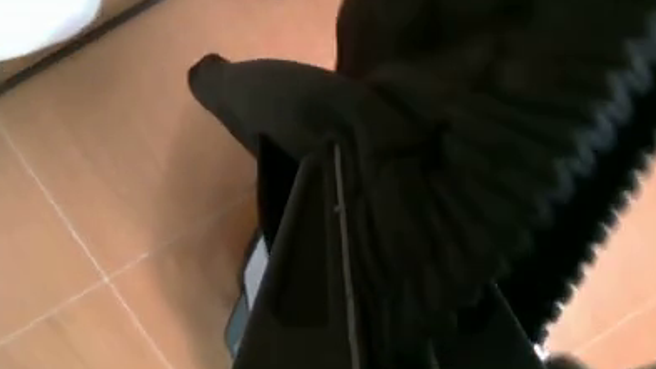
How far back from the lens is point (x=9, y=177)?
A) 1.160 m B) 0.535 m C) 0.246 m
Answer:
A) 1.160 m
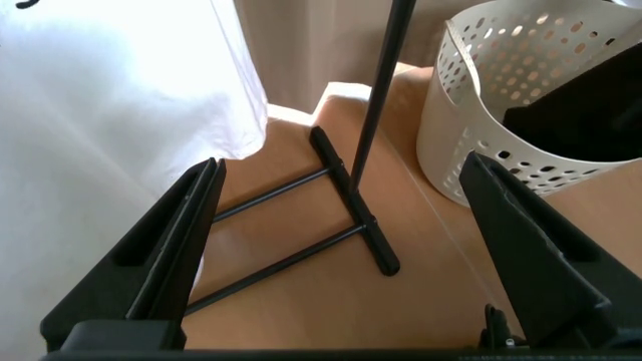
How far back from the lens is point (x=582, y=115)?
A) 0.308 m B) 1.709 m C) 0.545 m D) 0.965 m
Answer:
C) 0.545 m
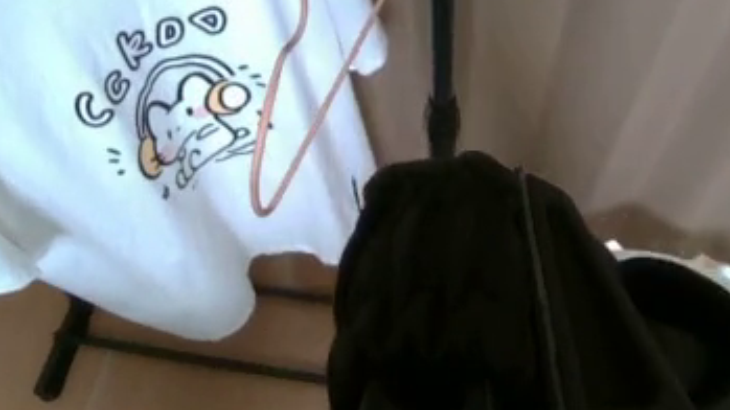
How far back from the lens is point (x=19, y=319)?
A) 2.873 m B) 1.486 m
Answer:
B) 1.486 m
